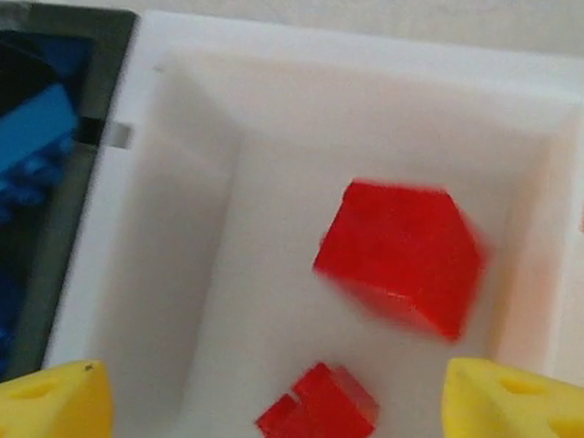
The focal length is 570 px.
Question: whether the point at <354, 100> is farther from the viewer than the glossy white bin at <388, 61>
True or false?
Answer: true

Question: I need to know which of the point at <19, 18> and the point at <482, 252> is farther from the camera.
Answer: point at <482, 252>

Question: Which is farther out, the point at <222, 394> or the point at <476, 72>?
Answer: point at <222, 394>

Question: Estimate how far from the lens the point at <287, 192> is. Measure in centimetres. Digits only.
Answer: 21.3

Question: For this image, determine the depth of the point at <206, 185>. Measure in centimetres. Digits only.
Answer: 19.3

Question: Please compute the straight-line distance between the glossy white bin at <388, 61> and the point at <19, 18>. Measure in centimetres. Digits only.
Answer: 10.6

